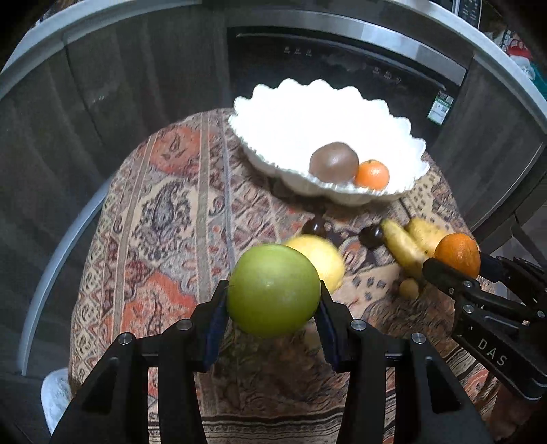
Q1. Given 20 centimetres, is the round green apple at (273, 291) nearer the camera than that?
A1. Yes.

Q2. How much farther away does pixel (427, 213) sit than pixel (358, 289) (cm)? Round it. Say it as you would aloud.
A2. Five centimetres.

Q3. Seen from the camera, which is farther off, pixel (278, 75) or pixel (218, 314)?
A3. Pixel (278, 75).

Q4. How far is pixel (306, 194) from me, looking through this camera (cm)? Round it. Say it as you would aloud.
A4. Twenty-two centimetres.

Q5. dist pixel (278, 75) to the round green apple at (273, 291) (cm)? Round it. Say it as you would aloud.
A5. Fifty-seven centimetres.

